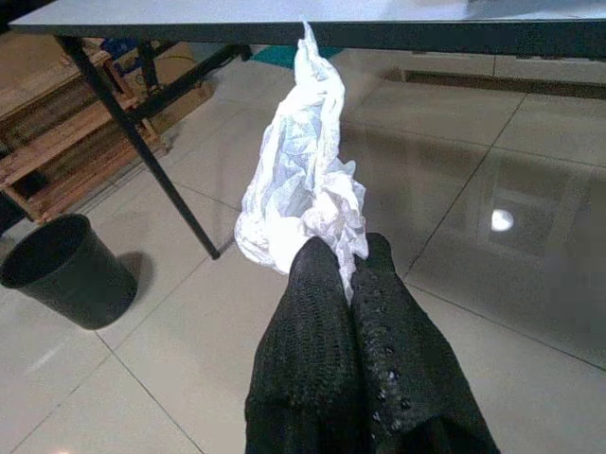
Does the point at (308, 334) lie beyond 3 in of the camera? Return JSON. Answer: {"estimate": false}
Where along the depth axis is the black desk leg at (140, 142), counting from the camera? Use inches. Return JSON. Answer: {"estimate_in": 33.2}
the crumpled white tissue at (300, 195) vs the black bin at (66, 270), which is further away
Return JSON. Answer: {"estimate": "black bin"}
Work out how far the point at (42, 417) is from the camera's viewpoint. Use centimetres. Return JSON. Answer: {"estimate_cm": 90.9}
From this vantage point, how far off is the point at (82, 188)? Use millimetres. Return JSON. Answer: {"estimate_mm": 1456}
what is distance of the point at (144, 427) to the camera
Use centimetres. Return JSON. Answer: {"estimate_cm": 83.4}
